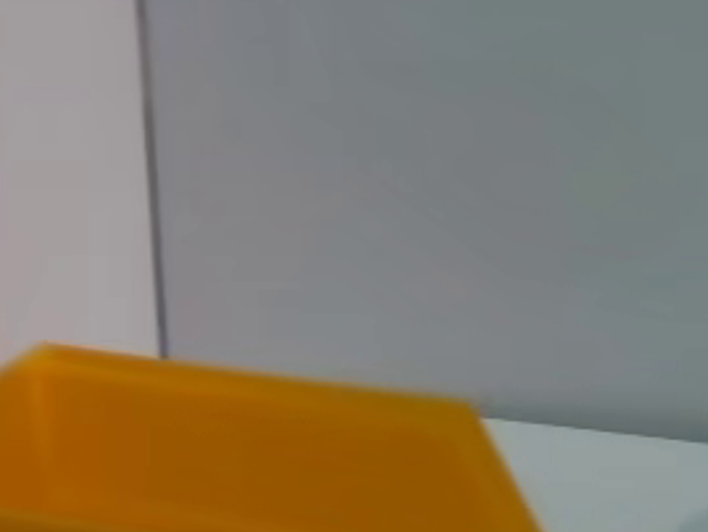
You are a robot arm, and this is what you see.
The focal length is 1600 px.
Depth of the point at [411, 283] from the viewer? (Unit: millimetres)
868
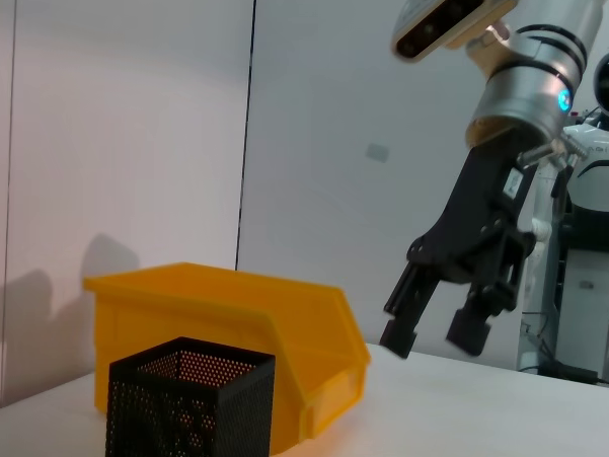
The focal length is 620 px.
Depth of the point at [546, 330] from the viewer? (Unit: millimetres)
2409
